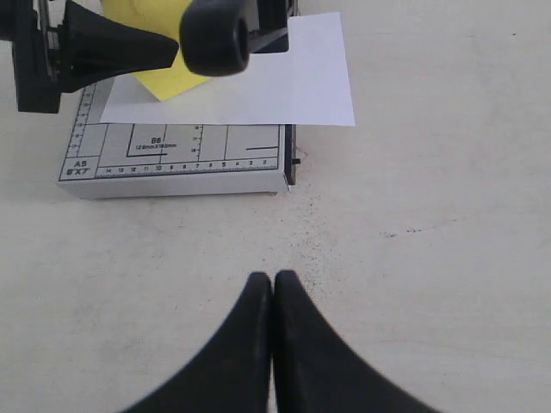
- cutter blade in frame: Nope.
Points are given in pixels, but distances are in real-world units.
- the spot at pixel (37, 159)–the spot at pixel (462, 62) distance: 37.6 centimetres.
